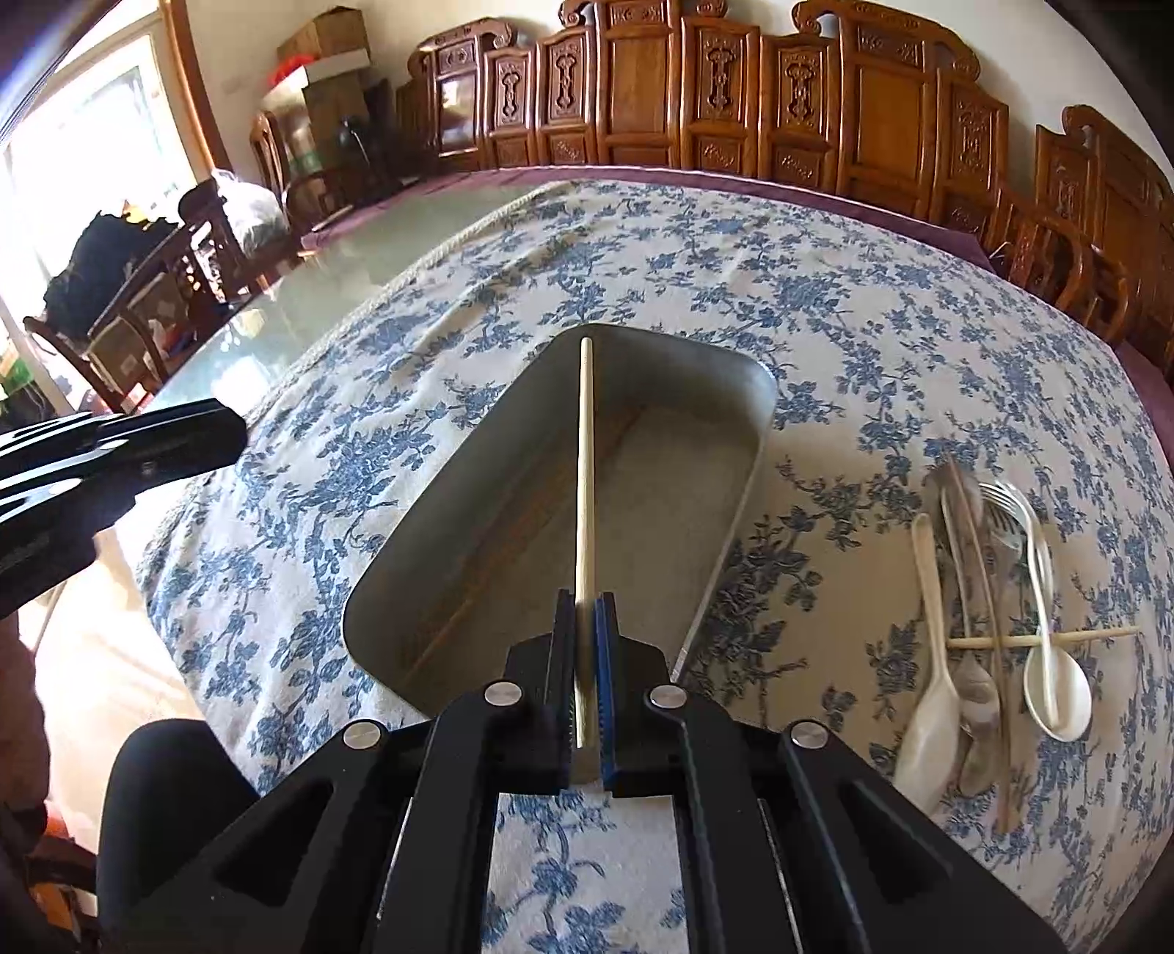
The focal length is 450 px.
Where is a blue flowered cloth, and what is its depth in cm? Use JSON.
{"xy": [902, 356], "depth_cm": 27.9}
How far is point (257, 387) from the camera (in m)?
0.373
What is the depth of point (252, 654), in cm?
20.0
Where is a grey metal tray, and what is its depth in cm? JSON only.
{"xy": [470, 571], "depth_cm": 21.9}
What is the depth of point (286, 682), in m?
0.189
